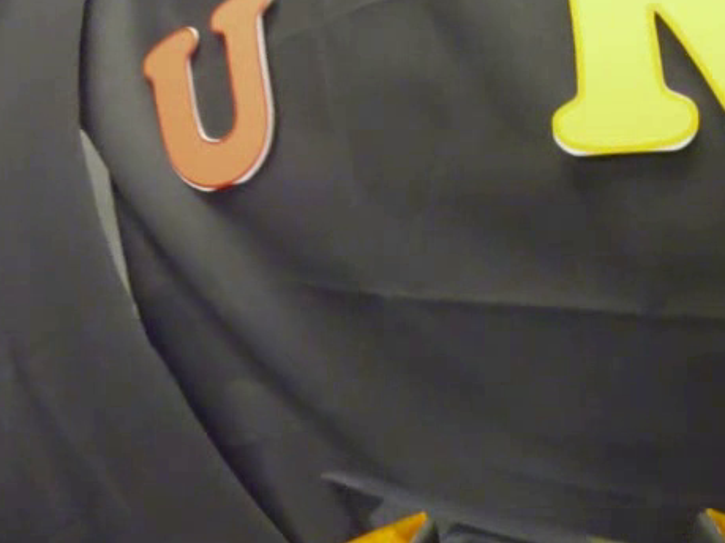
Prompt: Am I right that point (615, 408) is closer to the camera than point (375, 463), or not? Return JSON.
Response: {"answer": true}

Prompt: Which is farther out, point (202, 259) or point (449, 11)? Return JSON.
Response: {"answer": "point (202, 259)"}

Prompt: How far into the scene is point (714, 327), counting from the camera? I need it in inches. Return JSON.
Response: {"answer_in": 13.9}

